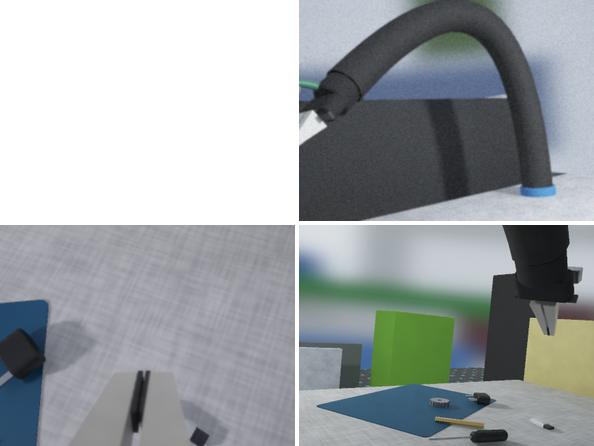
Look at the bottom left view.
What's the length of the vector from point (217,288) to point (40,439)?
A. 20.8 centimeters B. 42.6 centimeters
A.
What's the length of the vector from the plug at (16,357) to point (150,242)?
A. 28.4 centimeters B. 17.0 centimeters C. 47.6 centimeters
B.
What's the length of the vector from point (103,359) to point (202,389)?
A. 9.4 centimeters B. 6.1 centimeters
A.
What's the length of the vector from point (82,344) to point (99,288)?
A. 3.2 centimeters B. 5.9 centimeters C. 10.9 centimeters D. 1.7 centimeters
B.
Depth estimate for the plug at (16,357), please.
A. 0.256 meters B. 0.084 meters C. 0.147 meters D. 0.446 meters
A.
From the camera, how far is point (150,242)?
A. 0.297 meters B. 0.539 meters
A.
